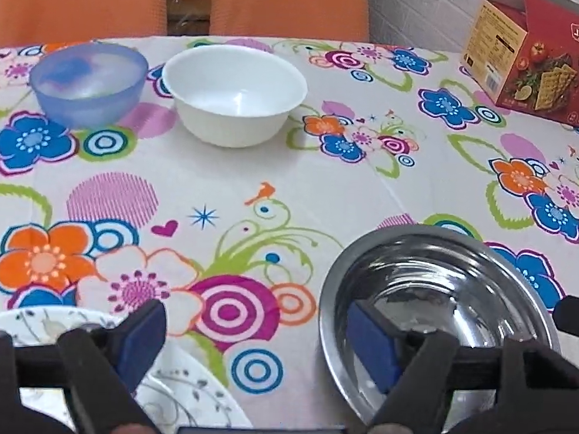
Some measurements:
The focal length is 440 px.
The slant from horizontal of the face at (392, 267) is 48°.
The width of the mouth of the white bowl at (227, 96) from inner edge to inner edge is 10 centimetres.
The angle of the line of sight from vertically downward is 45°.
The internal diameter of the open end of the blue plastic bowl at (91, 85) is 9 centimetres.
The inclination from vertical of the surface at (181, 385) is 37°.
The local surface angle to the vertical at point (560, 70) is 1°.
